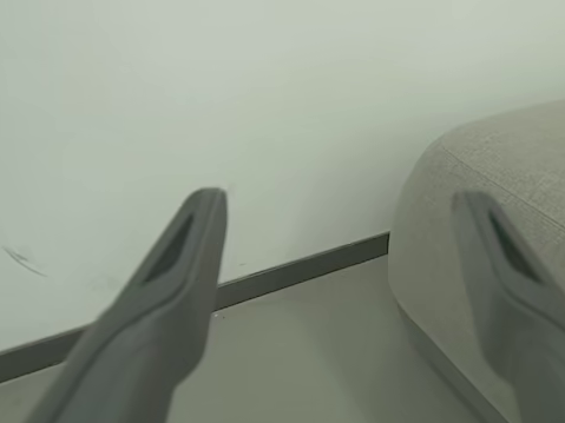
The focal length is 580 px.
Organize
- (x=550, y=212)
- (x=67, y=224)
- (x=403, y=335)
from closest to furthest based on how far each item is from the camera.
(x=550, y=212)
(x=67, y=224)
(x=403, y=335)

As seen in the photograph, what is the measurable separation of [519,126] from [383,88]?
0.271m

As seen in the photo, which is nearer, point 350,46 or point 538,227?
point 538,227

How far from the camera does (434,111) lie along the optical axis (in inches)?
37.01

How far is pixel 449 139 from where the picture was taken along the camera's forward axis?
0.687 meters

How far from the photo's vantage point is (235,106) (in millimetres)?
796

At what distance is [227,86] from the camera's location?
77.9cm

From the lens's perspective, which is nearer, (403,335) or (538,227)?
(538,227)

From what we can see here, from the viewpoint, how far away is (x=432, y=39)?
868 mm

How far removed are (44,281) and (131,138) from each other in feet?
0.753

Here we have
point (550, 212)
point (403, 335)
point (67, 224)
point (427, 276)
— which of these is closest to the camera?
point (550, 212)

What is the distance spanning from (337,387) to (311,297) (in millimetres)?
189

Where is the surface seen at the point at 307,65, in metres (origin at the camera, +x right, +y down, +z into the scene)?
(0.036, -0.209, 0.806)

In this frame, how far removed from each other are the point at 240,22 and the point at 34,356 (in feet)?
1.780

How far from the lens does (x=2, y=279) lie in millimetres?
787

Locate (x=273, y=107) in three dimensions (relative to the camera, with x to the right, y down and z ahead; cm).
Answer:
(-1.2, -14.9, 82.0)

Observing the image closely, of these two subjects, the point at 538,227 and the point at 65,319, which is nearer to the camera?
the point at 538,227

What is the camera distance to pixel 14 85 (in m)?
0.680

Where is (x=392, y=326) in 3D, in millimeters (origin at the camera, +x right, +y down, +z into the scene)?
(176, 183, 910)

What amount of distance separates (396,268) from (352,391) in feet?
0.612

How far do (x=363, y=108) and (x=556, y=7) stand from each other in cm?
40.5

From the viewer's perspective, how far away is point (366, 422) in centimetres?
76.6

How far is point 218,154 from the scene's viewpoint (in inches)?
32.39
